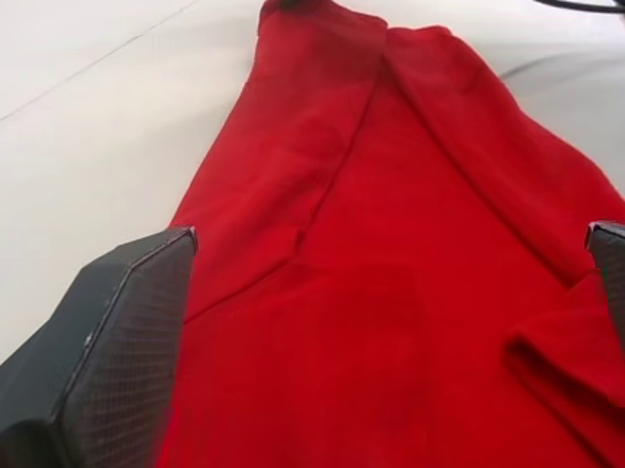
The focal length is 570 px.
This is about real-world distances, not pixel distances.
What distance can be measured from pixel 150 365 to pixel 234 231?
13.9 cm

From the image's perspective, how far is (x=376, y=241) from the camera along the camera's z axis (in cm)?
23.4

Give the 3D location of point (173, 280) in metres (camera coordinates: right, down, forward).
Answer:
(-0.022, 0.007, 0.090)

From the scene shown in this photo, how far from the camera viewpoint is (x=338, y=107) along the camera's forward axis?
0.312m

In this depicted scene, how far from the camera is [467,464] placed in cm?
15.5

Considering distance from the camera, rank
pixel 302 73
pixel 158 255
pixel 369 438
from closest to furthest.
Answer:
pixel 158 255 → pixel 369 438 → pixel 302 73

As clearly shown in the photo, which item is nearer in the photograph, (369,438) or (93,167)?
(369,438)

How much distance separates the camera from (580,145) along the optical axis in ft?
1.034

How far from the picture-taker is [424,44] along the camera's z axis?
37.6cm

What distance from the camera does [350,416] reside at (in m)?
0.166

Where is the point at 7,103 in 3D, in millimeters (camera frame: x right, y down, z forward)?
(-194, -83, 359)

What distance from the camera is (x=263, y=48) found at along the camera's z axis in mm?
370

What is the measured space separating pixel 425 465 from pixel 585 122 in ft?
0.868

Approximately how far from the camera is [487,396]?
0.172m

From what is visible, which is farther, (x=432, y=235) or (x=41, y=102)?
(x=41, y=102)

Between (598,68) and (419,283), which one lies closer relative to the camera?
(419,283)

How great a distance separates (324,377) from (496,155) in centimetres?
15.6

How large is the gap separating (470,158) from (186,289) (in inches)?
8.17

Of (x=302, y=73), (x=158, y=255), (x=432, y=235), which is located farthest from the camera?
(x=302, y=73)

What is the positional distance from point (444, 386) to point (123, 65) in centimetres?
34.0

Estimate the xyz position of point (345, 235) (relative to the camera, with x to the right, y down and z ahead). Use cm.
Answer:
(1.4, 0.0, 23.8)

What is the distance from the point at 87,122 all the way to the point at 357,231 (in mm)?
192

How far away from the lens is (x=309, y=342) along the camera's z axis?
0.611 feet
